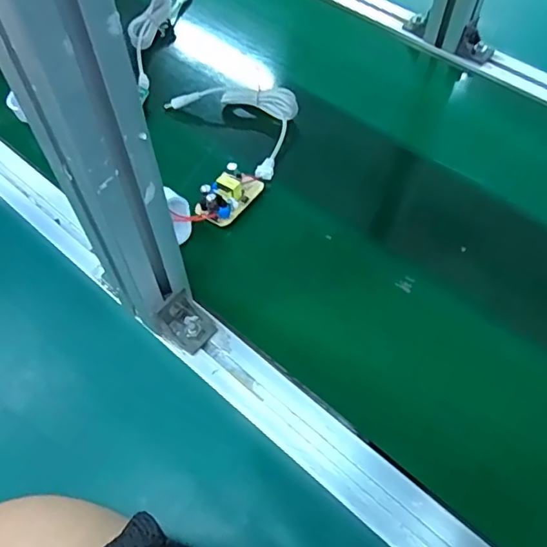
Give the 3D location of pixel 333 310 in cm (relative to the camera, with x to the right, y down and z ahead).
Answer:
(6.1, 3.7, 52.1)

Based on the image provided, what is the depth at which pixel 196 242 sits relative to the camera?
443mm

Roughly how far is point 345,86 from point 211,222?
0.328 metres

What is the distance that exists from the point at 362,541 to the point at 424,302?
26.2 cm

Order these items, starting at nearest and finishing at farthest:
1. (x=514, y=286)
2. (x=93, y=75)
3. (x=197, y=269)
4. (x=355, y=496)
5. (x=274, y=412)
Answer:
(x=93, y=75), (x=355, y=496), (x=274, y=412), (x=197, y=269), (x=514, y=286)

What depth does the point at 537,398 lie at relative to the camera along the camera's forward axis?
0.469 m

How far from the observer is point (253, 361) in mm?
383

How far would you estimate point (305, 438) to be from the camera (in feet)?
1.155

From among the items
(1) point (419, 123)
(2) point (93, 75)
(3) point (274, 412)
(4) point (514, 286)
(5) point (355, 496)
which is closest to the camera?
(2) point (93, 75)

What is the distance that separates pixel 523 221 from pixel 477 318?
0.104m

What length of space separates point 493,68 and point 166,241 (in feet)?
1.459

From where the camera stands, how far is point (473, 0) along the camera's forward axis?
1.747 feet

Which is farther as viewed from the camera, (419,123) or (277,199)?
(419,123)

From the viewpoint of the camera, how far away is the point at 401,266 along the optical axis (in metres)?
0.527

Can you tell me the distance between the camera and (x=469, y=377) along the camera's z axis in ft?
1.642

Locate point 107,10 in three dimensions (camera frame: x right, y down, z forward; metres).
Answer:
(-0.065, -0.103, 0.202)

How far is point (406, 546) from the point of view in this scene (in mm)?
316

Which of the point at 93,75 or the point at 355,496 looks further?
the point at 355,496

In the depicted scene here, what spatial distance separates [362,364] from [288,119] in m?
0.255

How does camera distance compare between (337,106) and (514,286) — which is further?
(337,106)

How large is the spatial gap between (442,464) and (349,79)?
1.515 feet

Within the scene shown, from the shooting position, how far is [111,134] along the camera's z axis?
0.240 meters

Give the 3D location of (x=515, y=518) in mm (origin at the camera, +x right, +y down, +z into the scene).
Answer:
(207, 209, 442)
